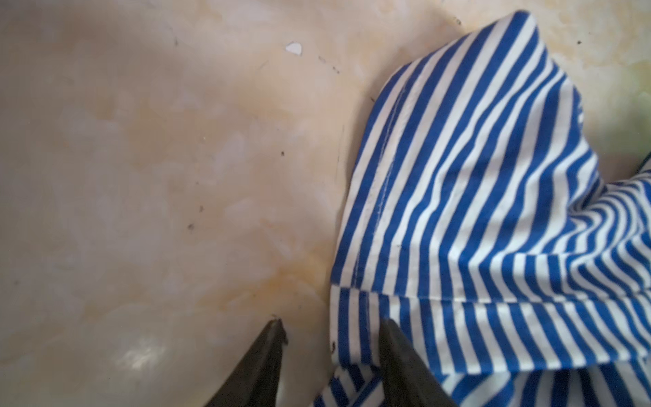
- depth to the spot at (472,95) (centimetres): 9.3
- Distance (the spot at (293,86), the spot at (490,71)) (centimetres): 8.2
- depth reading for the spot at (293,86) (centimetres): 10.3
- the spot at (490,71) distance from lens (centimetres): 9.1
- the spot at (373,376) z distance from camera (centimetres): 9.3
